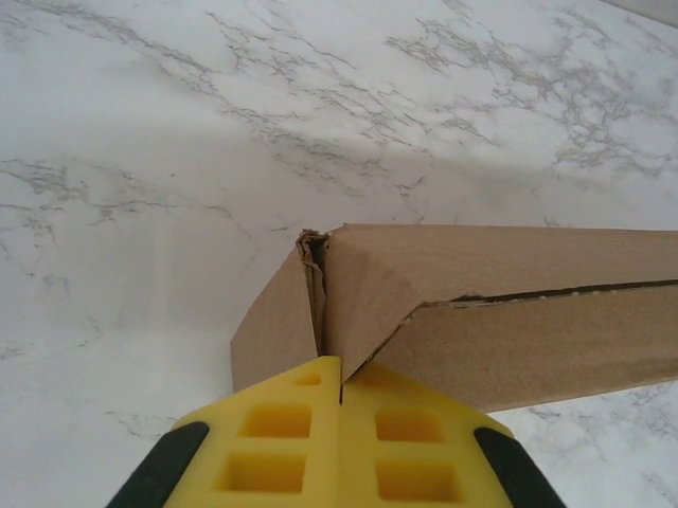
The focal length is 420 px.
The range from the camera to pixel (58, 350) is 211 millimeters.
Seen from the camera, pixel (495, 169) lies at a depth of 369 millimeters.
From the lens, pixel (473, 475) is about 54 millimeters away.
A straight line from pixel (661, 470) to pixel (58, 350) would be 434 millimeters long.
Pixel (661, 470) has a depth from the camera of 326 millimeters.
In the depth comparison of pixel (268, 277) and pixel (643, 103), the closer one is pixel (268, 277).
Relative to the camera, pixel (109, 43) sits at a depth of 277 millimeters.
